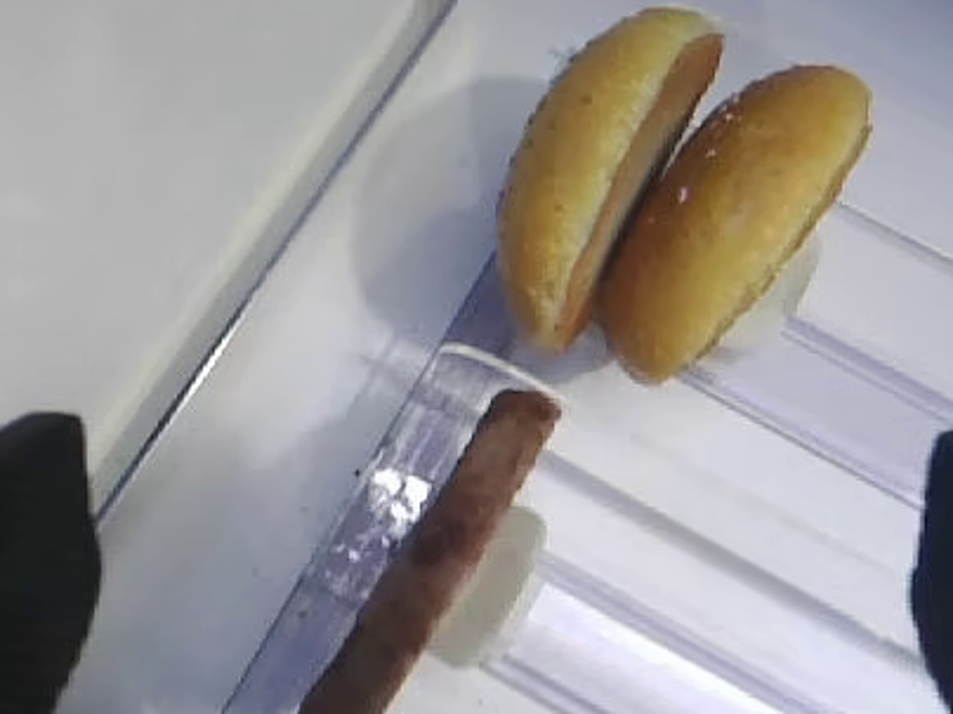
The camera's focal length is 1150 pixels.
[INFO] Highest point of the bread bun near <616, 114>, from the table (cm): 10.0
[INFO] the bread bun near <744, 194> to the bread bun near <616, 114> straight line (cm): 3.3
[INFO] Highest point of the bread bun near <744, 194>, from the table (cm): 10.1
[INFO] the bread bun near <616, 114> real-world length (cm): 7.9
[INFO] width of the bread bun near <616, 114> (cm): 3.0
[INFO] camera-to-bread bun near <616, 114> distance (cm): 25.1
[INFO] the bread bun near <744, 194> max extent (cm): 8.4
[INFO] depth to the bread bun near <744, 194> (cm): 25.2
